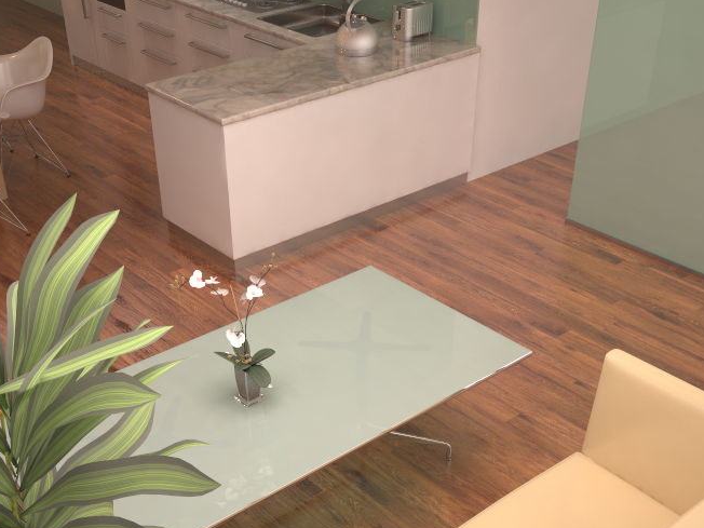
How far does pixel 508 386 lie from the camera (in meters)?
4.46

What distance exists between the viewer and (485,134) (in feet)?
21.3

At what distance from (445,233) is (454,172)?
0.66 meters

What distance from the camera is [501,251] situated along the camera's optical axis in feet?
18.6

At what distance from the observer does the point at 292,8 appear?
22.8 feet

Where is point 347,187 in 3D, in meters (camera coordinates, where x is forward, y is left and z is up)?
(5.78, 0.03, 0.45)

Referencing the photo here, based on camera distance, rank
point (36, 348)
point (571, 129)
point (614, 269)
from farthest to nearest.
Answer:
1. point (571, 129)
2. point (614, 269)
3. point (36, 348)

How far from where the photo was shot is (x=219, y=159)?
515cm

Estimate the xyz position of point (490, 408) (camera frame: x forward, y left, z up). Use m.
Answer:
(4.30, -0.63, -0.65)

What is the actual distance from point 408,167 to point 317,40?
3.26ft

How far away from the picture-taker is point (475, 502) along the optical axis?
3736 millimetres

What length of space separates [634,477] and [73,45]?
7045mm

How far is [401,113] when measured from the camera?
586cm

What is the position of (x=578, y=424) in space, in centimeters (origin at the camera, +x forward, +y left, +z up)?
(419, -100, -71)

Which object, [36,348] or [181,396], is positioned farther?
[181,396]

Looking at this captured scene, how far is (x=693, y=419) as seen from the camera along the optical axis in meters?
3.02

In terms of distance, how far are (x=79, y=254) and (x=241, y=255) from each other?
12.9ft

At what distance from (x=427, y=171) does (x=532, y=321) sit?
1.58 meters

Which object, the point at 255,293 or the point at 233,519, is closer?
the point at 255,293

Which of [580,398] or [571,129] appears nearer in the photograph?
[580,398]

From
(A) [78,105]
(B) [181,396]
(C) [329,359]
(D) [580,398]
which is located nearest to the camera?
(B) [181,396]

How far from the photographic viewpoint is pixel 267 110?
5.16 meters

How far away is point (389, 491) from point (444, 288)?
1.71 metres
